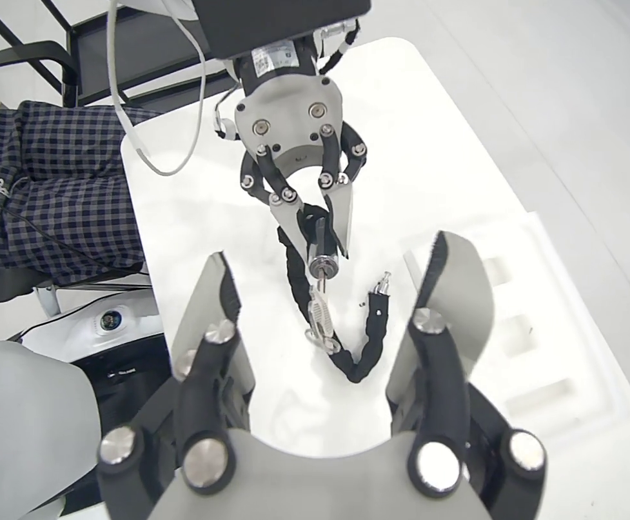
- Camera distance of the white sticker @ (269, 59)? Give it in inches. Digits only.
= 8.2
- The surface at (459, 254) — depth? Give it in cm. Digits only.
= 9.7
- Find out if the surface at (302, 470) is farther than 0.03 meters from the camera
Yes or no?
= Yes.
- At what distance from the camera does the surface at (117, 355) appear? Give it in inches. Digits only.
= 28.6
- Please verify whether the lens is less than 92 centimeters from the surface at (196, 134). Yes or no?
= Yes.
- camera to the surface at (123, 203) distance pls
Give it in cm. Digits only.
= 59.1
